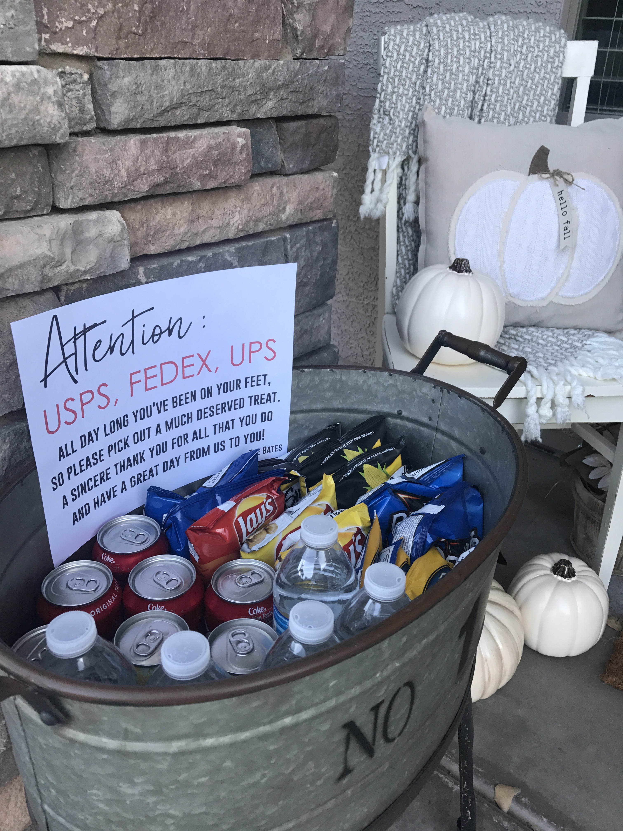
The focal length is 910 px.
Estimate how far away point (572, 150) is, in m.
1.608
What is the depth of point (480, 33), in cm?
160.1
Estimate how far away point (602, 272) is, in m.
1.655
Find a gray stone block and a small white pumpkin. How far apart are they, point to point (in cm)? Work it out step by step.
Gray stone block: at (234, 257), depth ≈ 111.9 cm
Small white pumpkin: at (498, 644), depth ≈ 148.6 cm
Offset in the image plane ≈ 69.4 cm
Depth offset = 148.6 - 111.9 = 36.7 cm
Distance = √(offset in the image plane² + depth offset²) = √(69.4² + 36.7²) = 78.5 cm
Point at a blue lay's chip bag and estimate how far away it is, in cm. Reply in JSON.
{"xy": [203, 499], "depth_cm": 98.7}
